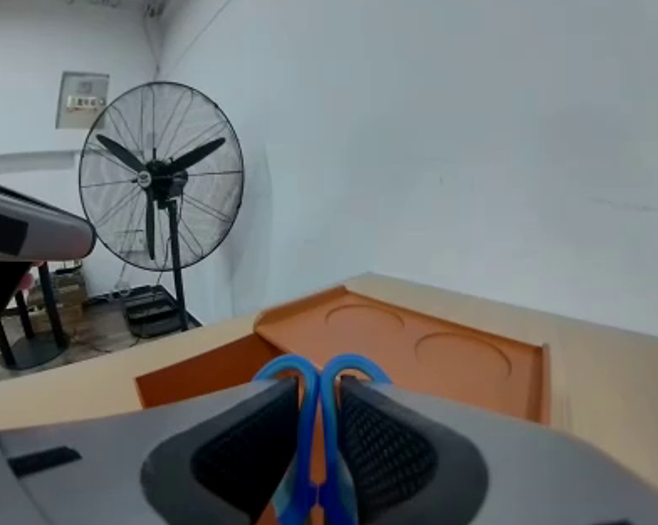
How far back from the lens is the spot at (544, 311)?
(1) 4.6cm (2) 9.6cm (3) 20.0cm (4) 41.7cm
4
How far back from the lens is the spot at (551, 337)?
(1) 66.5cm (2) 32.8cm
2
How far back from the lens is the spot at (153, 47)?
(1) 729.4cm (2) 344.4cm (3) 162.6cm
3
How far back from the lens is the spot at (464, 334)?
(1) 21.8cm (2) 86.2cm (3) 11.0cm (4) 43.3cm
1
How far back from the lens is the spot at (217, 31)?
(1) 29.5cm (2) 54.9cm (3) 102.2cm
3
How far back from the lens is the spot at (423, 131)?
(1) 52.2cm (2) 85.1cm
1
